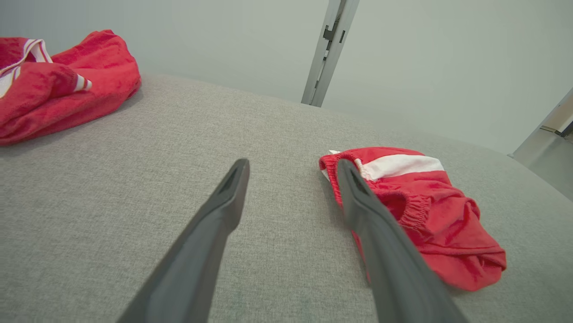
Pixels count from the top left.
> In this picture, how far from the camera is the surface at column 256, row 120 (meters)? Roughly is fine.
approximately 0.33 meters
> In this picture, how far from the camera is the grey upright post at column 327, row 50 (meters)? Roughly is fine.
approximately 0.68 meters
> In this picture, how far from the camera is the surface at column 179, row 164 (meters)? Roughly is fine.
approximately 0.23 meters
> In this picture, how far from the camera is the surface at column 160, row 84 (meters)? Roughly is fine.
approximately 0.37 meters
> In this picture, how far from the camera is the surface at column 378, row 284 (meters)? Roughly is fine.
approximately 0.06 meters
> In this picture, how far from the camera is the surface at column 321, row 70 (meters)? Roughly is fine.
approximately 0.71 meters
